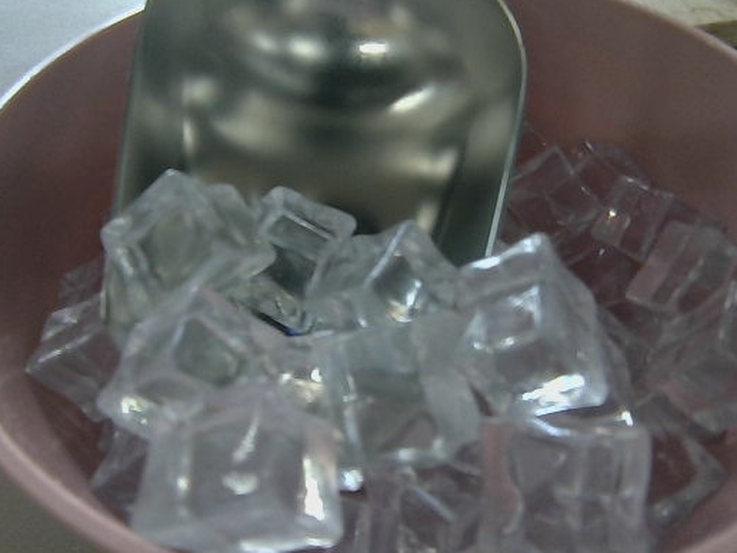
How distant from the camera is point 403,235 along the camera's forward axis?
0.505ft

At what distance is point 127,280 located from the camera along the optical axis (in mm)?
145

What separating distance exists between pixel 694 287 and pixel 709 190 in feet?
0.120

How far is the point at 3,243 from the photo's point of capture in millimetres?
151

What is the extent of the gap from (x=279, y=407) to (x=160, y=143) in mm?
90

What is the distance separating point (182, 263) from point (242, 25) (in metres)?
0.079

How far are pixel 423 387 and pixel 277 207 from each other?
0.199 ft

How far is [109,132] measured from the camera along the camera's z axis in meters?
0.191

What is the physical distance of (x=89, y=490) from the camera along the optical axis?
108 mm

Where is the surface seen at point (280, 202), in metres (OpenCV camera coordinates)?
(-0.022, -0.018, 0.164)

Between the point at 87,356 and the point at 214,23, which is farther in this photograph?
the point at 214,23

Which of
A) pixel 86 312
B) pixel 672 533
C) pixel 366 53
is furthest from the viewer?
pixel 366 53

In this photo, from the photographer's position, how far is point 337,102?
0.645 feet

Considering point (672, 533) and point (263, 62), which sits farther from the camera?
point (263, 62)

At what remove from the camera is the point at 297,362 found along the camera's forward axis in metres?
0.133

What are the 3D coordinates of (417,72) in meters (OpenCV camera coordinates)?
(0.015, -0.060, 0.195)

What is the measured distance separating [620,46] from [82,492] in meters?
0.189

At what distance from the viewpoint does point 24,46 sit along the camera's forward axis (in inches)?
14.47

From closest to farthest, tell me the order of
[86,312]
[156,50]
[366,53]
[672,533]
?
1. [672,533]
2. [86,312]
3. [156,50]
4. [366,53]

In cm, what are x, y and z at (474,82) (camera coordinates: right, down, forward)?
(3.1, -5.6, 19.0)

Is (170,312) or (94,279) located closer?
(170,312)

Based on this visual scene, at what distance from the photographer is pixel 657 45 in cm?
19.4

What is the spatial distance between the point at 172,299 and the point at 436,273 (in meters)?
0.058
